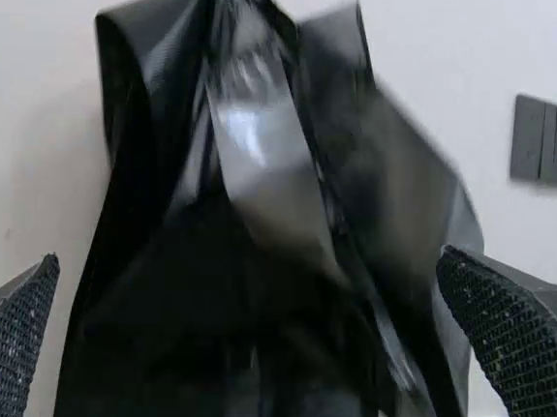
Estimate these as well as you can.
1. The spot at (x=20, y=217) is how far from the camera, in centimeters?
38.2 centimeters
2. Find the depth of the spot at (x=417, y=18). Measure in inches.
23.0 inches
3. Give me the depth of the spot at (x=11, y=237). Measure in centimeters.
37.9 centimeters
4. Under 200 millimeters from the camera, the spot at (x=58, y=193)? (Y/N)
N
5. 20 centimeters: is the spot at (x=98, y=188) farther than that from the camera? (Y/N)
Y
